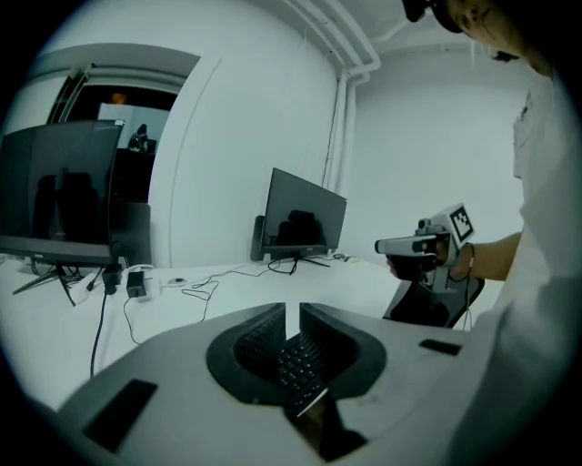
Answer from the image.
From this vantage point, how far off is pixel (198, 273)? That's 18.9 in.
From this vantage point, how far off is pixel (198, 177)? That's 20.4 in.
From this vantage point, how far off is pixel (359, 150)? That's 45.1 in.
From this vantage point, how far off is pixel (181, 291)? That's 13.6 in.
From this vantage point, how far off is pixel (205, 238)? That's 23.4 in.
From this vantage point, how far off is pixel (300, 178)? That's 24.7 in.
